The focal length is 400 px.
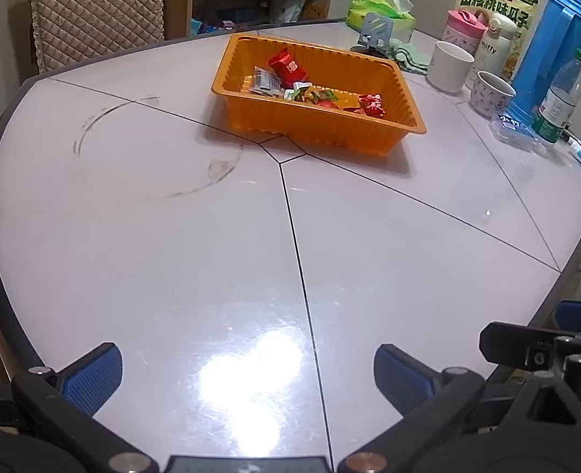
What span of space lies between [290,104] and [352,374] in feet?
1.008

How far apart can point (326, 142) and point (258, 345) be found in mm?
306

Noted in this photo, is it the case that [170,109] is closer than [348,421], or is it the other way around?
[348,421]

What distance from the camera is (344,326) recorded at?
0.361 metres

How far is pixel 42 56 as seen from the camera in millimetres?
958

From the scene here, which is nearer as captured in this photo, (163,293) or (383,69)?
(163,293)

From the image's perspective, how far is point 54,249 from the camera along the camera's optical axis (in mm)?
350

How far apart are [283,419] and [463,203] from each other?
0.377 metres

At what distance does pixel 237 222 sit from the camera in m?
0.417

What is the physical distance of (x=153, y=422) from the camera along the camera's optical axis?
10.72 inches

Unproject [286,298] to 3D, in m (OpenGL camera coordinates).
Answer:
(-0.003, -0.057, -0.369)

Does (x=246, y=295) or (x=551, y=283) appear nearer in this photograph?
(x=246, y=295)

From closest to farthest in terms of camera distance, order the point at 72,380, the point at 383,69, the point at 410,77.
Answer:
the point at 72,380
the point at 383,69
the point at 410,77

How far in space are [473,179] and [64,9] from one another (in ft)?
3.781

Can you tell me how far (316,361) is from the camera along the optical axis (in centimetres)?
33.4

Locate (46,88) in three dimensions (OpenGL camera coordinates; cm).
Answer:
(-38.2, 24.2, -52.8)

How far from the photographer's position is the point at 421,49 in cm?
90.1

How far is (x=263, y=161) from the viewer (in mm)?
489

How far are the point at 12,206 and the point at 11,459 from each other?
1.384ft

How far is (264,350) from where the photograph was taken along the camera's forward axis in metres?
0.331

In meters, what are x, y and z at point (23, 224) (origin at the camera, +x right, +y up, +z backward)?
(-0.281, 0.015, -0.360)

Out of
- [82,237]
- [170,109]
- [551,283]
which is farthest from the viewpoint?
[170,109]

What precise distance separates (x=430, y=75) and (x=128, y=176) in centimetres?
62.3
